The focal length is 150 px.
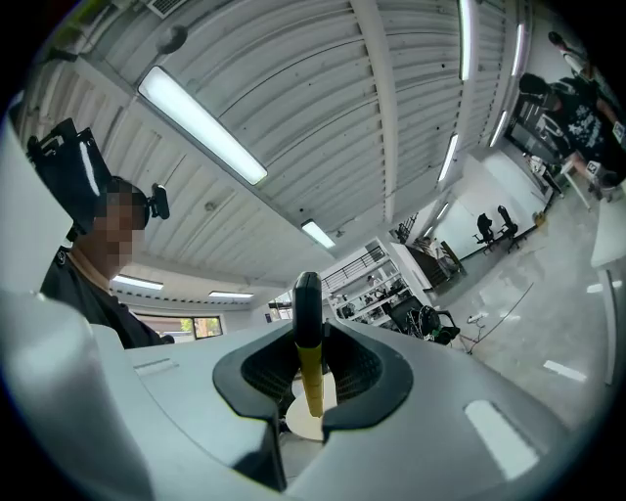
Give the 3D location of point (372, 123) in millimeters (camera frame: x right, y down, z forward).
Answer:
(743, -1592, 1515)

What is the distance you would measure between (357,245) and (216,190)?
3728 millimetres

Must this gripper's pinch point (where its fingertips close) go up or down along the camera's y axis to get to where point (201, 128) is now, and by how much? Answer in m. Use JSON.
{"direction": "up", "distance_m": 0.862}

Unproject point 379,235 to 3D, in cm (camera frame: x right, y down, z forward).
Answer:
(185.6, -33.9, 406.9)

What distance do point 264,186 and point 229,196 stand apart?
0.454 meters

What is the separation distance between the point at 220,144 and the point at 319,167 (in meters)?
1.279

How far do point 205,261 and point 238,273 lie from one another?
92.0 centimetres

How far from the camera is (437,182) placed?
3.479 m

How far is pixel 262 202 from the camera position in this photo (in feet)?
5.360

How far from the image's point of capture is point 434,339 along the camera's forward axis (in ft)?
3.772

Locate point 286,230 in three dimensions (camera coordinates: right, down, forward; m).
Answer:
(-0.519, -0.303, 2.659)

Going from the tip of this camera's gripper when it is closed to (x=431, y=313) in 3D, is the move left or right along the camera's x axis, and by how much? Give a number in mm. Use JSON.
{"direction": "right", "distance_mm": 1282}

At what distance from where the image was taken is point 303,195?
84.47 inches

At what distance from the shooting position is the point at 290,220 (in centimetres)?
226.2

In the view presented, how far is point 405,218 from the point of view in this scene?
12.856 feet

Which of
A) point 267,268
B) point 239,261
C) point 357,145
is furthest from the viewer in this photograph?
point 267,268

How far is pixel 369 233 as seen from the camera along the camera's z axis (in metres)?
4.201

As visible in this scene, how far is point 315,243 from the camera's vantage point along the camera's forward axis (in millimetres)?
3125

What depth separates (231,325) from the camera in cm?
422.1

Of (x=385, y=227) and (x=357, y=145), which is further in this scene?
(x=385, y=227)

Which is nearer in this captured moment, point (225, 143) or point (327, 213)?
point (225, 143)

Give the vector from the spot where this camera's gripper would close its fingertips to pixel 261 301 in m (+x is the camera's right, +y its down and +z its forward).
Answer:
(-1.948, 1.973, 5.017)

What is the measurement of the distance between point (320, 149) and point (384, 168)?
136.1cm

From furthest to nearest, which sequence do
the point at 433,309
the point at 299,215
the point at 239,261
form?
the point at 239,261 > the point at 299,215 > the point at 433,309

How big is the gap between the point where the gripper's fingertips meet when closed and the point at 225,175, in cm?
155.8

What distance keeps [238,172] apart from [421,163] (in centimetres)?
344.9

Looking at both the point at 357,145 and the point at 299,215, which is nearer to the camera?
the point at 357,145
